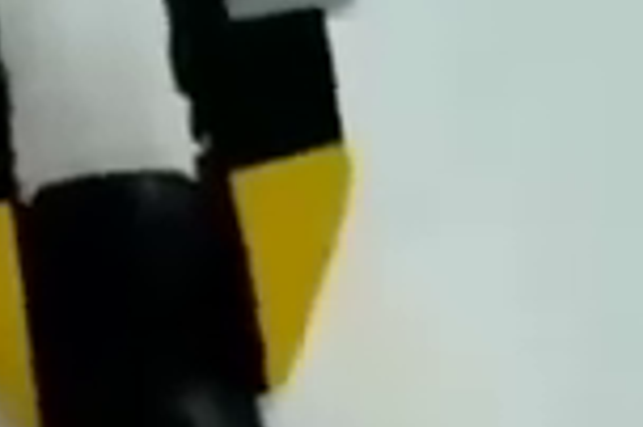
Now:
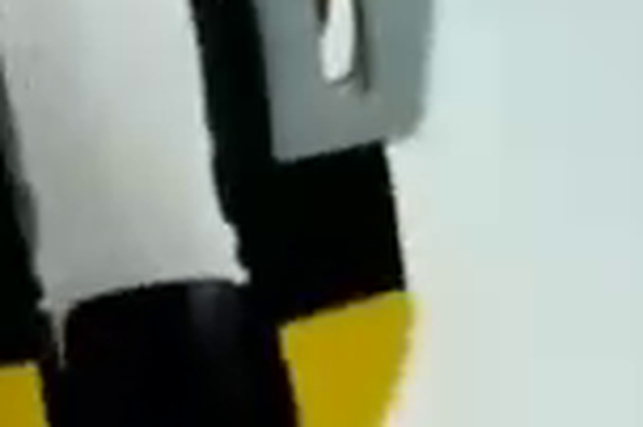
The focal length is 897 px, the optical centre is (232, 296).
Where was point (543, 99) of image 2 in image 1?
[485, 37]
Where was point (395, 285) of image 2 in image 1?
[334, 140]
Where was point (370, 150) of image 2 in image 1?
[310, 16]
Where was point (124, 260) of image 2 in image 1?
[87, 152]
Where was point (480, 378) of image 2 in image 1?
[421, 271]
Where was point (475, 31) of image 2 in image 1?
out of view
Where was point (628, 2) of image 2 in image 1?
out of view
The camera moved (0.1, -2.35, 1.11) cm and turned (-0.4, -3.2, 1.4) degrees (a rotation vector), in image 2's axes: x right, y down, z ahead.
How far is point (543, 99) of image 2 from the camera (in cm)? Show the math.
Same point in image 1: (485, 37)
Lens distortion: too large to triangulate
Depth by eye ~ 20.8 cm
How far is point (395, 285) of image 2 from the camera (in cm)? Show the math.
Same point in image 1: (334, 140)
Lens distortion: small
Without the rotation = (334, 140) rotated by (0.4, 3.2, -1.4) degrees = (381, 129)
Parallax in y = 129 - 285 = -156 px
Pixels from centre = 129 - 296 = -167 px
Depth = (focal length * move down - pixels from centre * move ahead) / parallax = (897 * (-2.35) - (-167) * 1.11) / (-156) = (-2107.95 - (-185.37)) / (-156) = -1922.58 / (-156) = 12.3 cm
